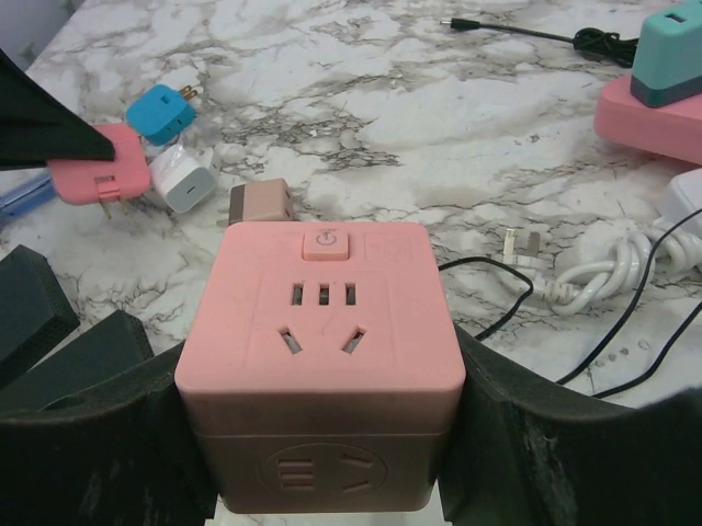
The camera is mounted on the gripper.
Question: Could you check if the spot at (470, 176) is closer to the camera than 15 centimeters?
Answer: Nope

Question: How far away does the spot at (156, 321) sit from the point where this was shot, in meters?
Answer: ~0.339 meters

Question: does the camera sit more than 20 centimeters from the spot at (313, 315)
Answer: Nope

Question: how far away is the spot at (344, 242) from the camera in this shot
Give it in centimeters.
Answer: ~11.4 centimeters

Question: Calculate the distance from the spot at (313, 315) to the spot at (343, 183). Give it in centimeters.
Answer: ~26.8 centimeters

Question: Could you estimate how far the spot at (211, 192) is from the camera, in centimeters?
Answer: ~38.5 centimeters

